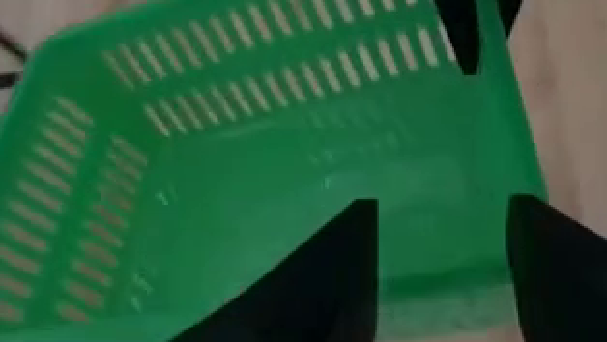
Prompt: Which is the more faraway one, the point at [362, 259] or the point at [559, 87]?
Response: The point at [559, 87]

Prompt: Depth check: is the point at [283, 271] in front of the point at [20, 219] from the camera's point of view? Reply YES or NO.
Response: YES

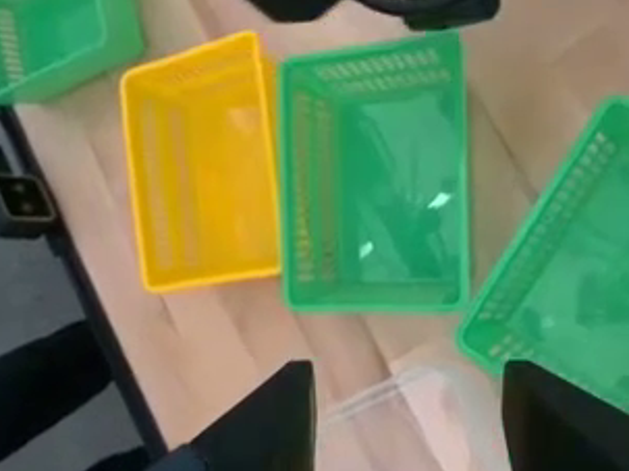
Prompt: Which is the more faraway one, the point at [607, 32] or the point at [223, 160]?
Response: The point at [223, 160]

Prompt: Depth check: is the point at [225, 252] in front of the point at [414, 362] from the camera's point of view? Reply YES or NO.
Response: NO

